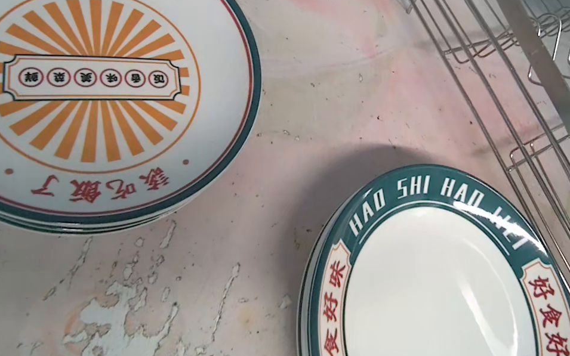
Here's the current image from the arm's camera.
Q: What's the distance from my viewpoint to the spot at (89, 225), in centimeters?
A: 20.2
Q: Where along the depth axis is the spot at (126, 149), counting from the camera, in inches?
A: 9.0
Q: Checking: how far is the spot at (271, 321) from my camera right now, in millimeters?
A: 257
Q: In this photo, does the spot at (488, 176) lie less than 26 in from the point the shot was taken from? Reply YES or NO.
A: YES.
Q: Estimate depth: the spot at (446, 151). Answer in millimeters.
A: 344
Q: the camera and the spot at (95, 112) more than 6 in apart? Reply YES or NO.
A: YES.
